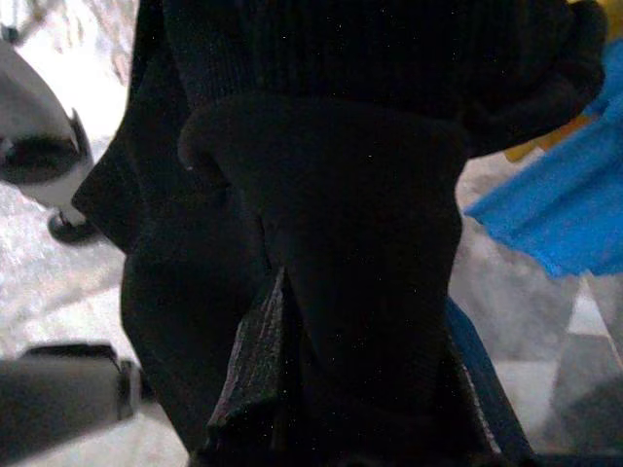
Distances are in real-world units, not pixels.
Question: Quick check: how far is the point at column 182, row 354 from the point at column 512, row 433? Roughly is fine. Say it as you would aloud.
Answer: Nine centimetres

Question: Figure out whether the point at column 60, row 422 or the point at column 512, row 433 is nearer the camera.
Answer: The point at column 512, row 433

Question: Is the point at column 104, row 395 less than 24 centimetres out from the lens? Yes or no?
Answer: No

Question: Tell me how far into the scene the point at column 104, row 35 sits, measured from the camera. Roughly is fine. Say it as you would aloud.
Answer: Eighty-six centimetres

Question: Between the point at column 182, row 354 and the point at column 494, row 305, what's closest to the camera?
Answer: The point at column 182, row 354

